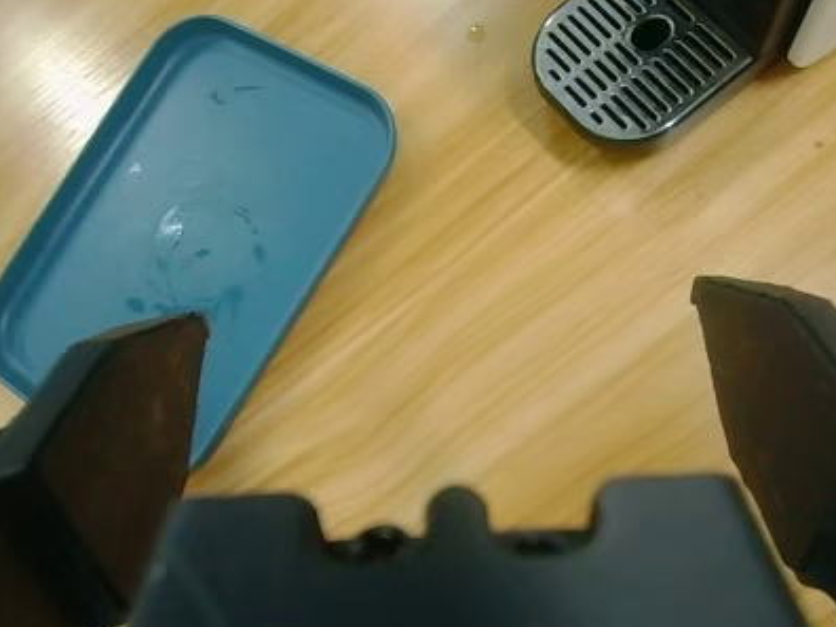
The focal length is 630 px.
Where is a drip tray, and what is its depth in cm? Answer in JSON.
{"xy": [632, 60], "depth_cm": 29.1}
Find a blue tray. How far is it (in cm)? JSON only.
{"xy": [233, 165], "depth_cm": 35.2}
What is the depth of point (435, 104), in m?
0.335
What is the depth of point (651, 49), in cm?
28.8
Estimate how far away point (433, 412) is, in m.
0.306
